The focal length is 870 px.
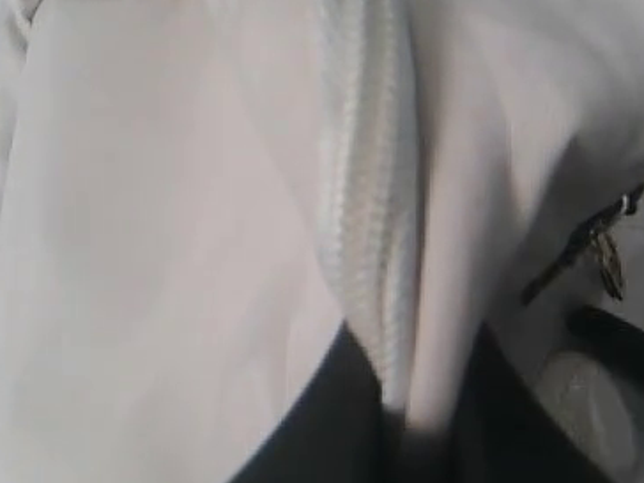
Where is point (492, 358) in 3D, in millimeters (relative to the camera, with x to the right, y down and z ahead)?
(20, 13, 101)

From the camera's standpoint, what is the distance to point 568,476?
0.255 ft

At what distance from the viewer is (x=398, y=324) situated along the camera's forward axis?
0.320ft

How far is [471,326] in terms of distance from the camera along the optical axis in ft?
0.325

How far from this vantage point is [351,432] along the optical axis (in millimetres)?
86

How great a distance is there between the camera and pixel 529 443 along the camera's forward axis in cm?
8.3

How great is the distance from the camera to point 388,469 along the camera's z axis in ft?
0.283

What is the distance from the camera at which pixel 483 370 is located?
0.325ft

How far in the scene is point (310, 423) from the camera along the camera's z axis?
8.9cm

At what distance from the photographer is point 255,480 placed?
8.0cm
